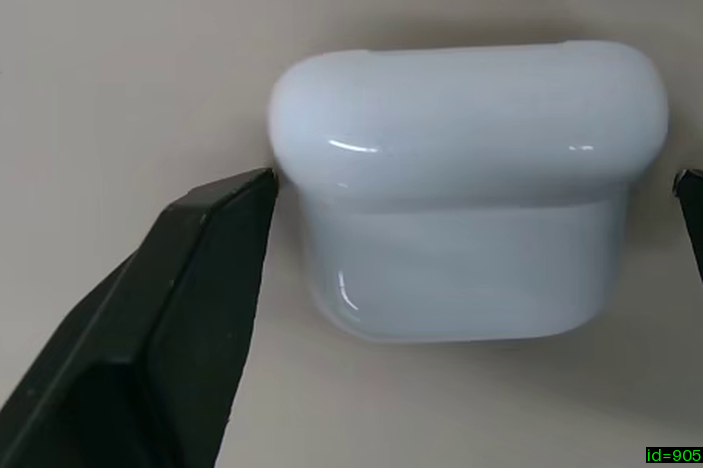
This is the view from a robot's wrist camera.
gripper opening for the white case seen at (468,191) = 4.7 cm
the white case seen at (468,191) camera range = 8.3 cm
